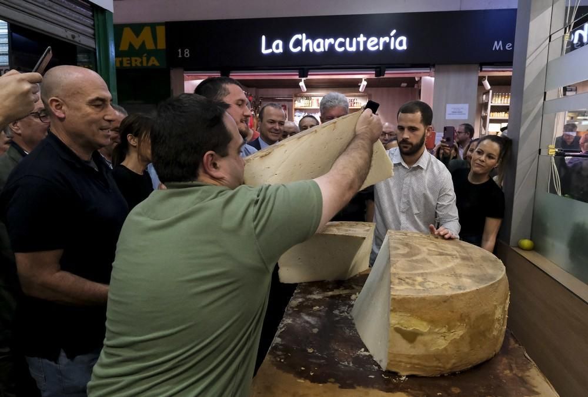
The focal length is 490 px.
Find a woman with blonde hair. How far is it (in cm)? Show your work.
Pixel: (482, 193)
Edges: (475, 244), (489, 135)
Apparent span = sqrt((489 - 475)^2 + (244 - 135)^2) = 110 px
Real span: about 72.9 cm
Depth = focal length * real span / apparent span = 490 * 72.9 / 110 = 324.7 cm
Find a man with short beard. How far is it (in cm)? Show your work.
Pixel: (414, 183)
Edges: (414, 231), (416, 100)
Apparent span = sqrt((416 - 414)^2 + (231 - 100)^2) = 131 px
Real span: about 75.4 cm
Depth = focal length * real span / apparent span = 490 * 75.4 / 131 = 282.0 cm
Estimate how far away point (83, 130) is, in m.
2.052
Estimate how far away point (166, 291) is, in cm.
147.0
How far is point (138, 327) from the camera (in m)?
1.498
